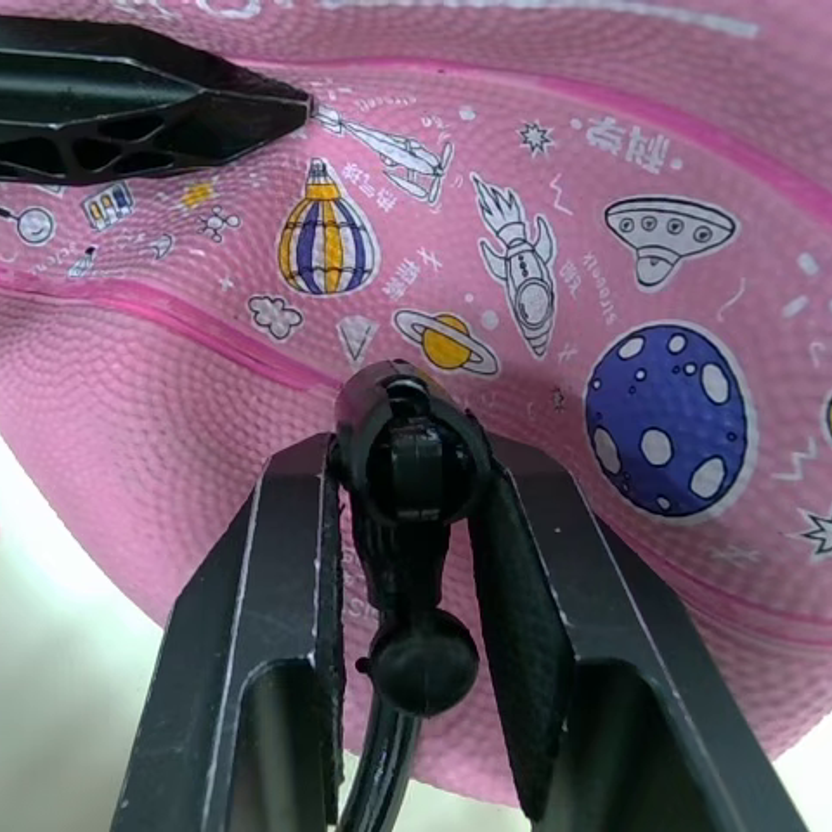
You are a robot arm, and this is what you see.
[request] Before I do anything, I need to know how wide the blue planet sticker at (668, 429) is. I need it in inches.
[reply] 0.9 in.
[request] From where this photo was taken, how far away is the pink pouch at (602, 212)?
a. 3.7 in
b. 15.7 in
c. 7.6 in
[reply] a
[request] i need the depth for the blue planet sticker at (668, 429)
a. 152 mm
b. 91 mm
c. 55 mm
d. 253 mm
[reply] b
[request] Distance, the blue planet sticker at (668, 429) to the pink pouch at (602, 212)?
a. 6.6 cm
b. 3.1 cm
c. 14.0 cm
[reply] b
